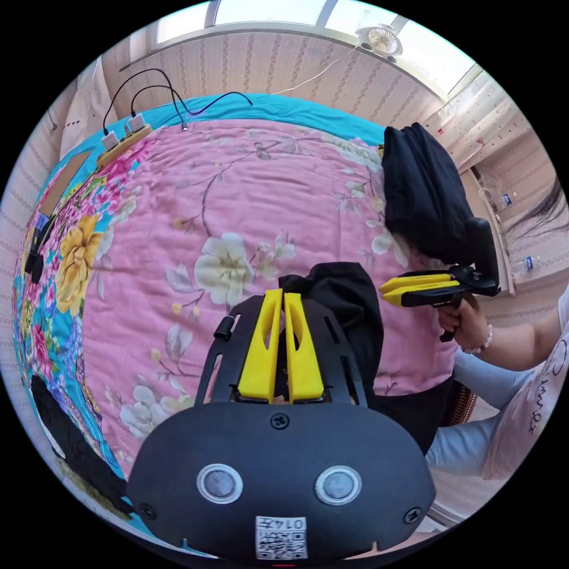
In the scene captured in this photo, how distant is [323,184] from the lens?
0.303 m

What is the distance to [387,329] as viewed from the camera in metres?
0.262

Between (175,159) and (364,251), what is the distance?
1.501 ft

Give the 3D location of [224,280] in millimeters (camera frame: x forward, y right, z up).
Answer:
(232, -89, 14)

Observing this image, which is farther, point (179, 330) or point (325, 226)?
point (325, 226)

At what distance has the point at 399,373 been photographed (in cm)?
25.2

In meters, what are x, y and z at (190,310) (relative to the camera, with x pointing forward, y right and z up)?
(0.213, -0.137, -0.029)

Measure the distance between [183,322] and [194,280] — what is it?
0.207ft

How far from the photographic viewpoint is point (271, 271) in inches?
9.93

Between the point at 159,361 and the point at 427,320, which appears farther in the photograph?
the point at 427,320

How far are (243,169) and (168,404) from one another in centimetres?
43.1

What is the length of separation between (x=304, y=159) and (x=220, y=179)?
0.194 m

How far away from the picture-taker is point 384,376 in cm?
24.8

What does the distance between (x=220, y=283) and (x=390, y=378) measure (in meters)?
0.338

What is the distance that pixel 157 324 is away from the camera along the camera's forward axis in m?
0.201

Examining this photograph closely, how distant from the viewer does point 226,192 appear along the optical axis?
25.3cm

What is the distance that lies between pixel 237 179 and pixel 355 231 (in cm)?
24.7

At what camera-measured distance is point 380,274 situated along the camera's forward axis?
0.932 ft

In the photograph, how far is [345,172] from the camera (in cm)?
31.9

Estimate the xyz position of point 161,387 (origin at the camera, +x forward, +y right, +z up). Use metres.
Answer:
(0.184, -0.190, -0.147)

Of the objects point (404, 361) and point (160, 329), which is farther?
point (404, 361)
